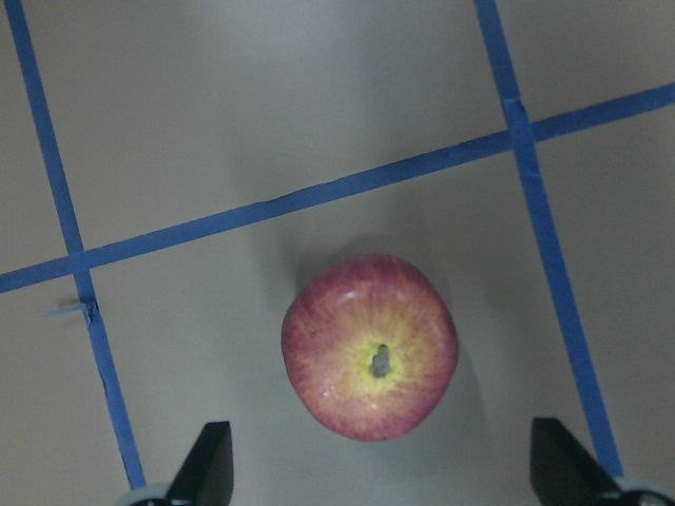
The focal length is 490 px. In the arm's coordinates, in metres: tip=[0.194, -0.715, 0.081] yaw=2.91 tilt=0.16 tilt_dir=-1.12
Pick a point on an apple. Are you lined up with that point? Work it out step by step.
Apple: at (369, 336)
Spot straight below the gripper: (382, 392)
Gap right in the image ~ -0.005 m
Gap up in the image ~ 0.024 m
Image right, in the arm's axes = (cos(yaw), sin(yaw)) = (cos(2.91), sin(2.91)) = (-0.973, 0.230)
Image up, in the arm's axes = (-sin(yaw), cos(yaw)) = (-0.230, -0.973)
Move = gap right * image right + gap up * image up = -0.005 * (-0.973, 0.230) + 0.024 * (-0.230, -0.973) = (-0.001, -0.025) m
Target = tip + move = (0.194, -0.715) + (-0.001, -0.025) = (0.193, -0.740) m
Length of the move = sqrt((-0.001)**2 + (-0.025)**2) = 0.025 m
Lined up (within 0.02 m)? 0.025 >= 0.02, so no
